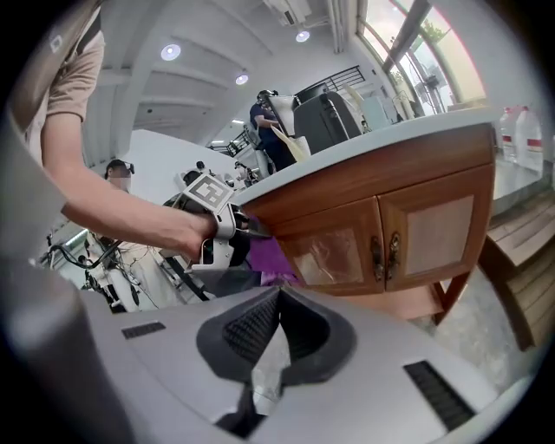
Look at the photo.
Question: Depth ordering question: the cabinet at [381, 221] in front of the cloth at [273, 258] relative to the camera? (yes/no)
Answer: yes

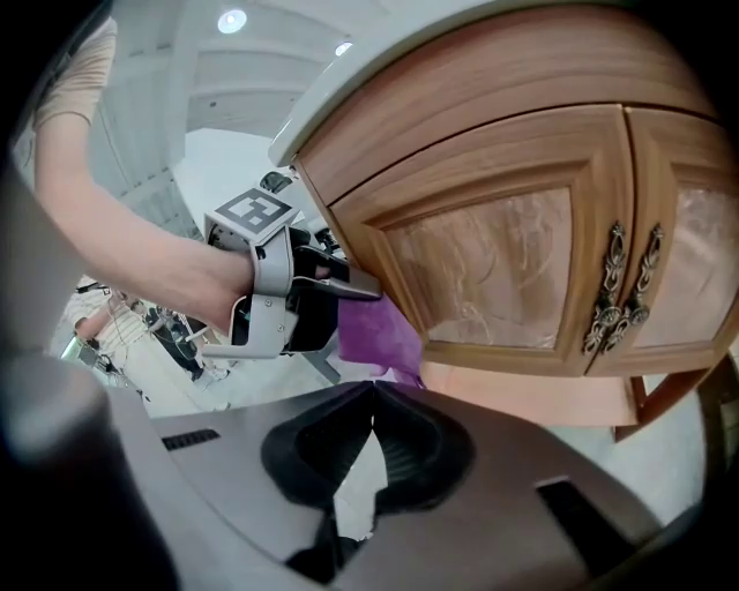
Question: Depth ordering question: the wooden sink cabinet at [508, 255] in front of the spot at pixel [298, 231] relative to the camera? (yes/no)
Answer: yes

